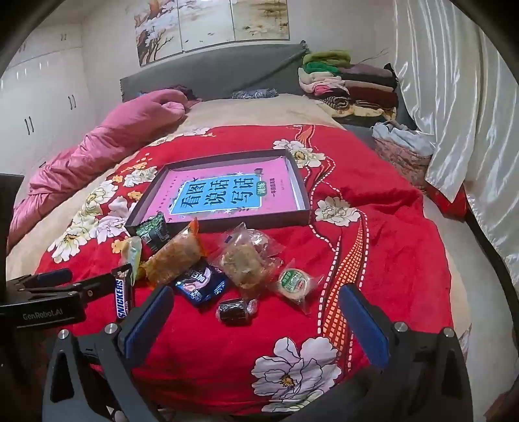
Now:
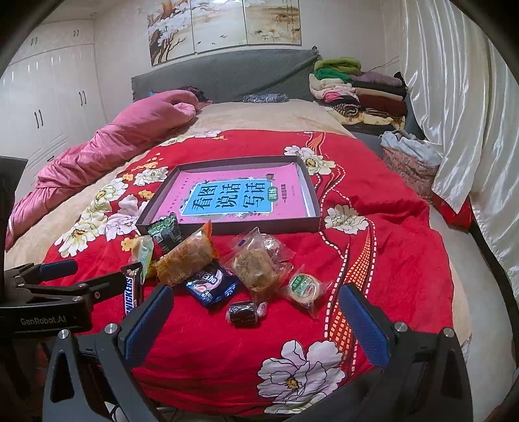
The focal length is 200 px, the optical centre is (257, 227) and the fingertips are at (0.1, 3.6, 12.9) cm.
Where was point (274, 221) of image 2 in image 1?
[263, 216]
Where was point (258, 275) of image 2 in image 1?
[246, 272]
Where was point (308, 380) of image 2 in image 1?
[304, 378]
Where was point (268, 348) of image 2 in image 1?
[261, 345]
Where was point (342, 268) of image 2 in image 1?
[334, 261]
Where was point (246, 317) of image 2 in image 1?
[236, 315]
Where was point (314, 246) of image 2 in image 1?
[304, 240]
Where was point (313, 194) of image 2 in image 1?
[303, 187]
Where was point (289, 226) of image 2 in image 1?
[278, 220]
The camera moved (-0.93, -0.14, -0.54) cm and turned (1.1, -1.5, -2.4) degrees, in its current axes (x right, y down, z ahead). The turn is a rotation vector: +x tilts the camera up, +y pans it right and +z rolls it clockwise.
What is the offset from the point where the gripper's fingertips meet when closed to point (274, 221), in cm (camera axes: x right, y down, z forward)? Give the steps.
In image 1: (263, 216)
Lens distortion: small
Corrected for the turn = (263, 216) rotated by (-1.1, 1.5, 2.4) degrees = (269, 220)
Parallax in x = 269 - 274 = -5 px, too small to triangulate
Depth ≈ 27.8 cm
Right of the camera = (x - centre x) * depth / focal length = (274 - 257) * 27.8 / 200 = 2.4 cm
Down from the camera = (y - centre y) * depth / focal length = (221 - 227) * 27.8 / 200 = -0.8 cm
Offset = (right, down, depth) - fingertips = (2.4, -0.8, 27.8) - (0.1, 3.6, 12.9) = (2.3, -4.4, 14.9) cm
Is that point where the fingertips would close? no
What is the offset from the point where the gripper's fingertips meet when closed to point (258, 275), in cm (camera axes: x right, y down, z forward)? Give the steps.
In image 1: (246, 272)
Lens distortion: small
Corrected for the turn = (246, 272) rotated by (-1.1, 1.5, 2.4) degrees = (249, 276)
Parallax in x = 249 - 258 = -9 px, too small to triangulate
Depth ≈ 20.4 cm
Right of the camera = (x - centre x) * depth / focal length = (258 - 257) * 20.4 / 200 = 0.1 cm
Down from the camera = (y - centre y) * depth / focal length = (275 - 227) * 20.4 / 200 = 4.9 cm
Offset = (right, down, depth) - fingertips = (0.1, 4.9, 20.4) - (0.1, 3.6, 12.9) = (0.0, 1.3, 7.5) cm
Is that point where the fingertips would close? no
